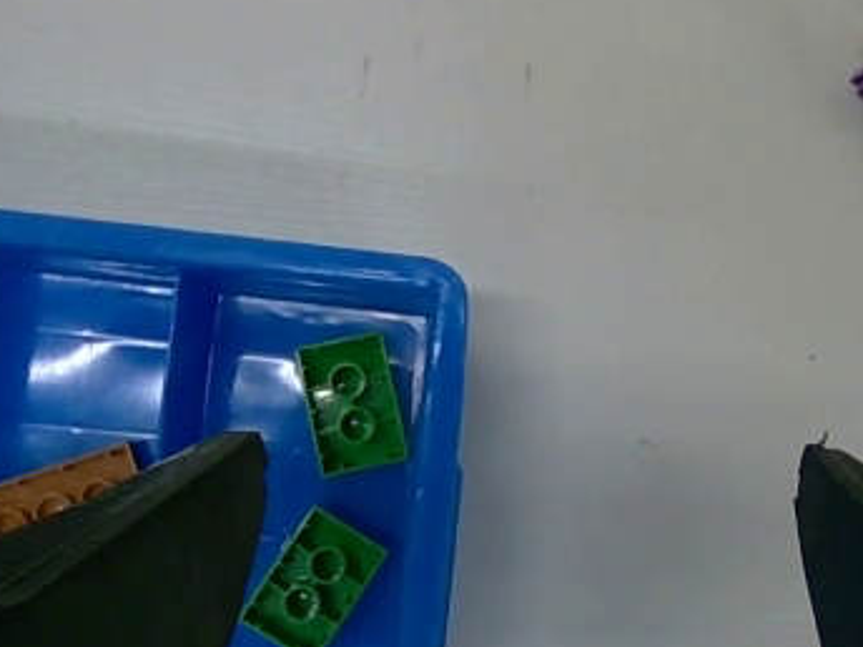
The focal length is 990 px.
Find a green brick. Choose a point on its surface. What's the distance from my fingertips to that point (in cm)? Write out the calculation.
Where the fingertips would meet: pixel (524, 463), depth ≈ 14.9 cm
Green brick: pixel (299, 605), depth ≈ 35.2 cm
Ahead = object depth - fingertip depth = 35.2 - 14.9 = 20.3 cm
Right of the fingertips ≈ -8.9 cm
Down from the fingertips ≈ 7.4 cm
Total distance = sqrt(ahead^2 + right^2 + down^2) = sqrt(20.3^2 + (-8.9)^2 + 7.4^2) = 23.4 cm
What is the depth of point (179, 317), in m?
0.32
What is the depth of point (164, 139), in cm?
37.4
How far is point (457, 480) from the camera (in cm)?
30.7
